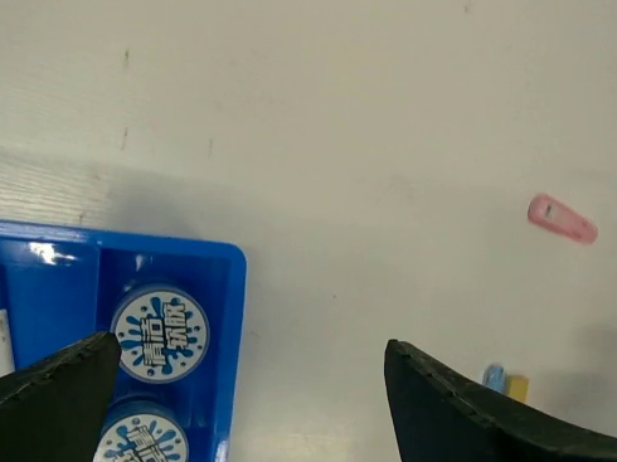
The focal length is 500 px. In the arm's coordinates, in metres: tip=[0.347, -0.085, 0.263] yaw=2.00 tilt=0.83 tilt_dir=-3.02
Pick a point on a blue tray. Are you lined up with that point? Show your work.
Blue tray: pixel (68, 275)
Spot straight below the gripper: (174, 291)
Offset right in the image ≈ -0.068 m
Offset up in the image ≈ 0.007 m
Image right, in the arm's axes = (cos(yaw), sin(yaw)) = (cos(2.00), sin(2.00)) = (-0.416, 0.909)
Image up, in the arm's axes = (-sin(yaw), cos(yaw)) = (-0.909, -0.416)
Move = offset right * image right + offset up * image up = -0.068 * (-0.416, 0.909) + 0.007 * (-0.909, -0.416) = (0.022, -0.065) m
New position = tip + move = (0.347, -0.085) + (0.022, -0.065) = (0.369, -0.150) m
Length of the move = sqrt(0.022^2 + (-0.065)^2) = 0.069 m
Lined up (within 0.02 m)? 0.069 >= 0.02, so no
